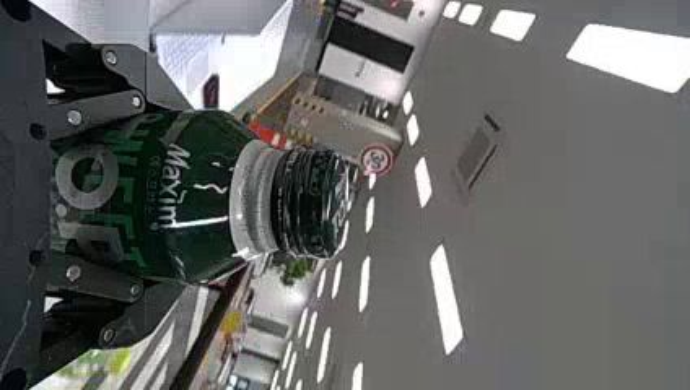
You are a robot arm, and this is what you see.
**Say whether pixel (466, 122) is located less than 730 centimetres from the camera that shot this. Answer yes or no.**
Yes

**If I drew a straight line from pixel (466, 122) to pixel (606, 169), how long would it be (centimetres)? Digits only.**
287.0

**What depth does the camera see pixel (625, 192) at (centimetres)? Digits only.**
203.6

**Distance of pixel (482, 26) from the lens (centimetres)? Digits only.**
584.5

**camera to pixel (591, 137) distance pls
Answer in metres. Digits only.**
2.451

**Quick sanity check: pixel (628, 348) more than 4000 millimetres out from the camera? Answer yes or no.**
No

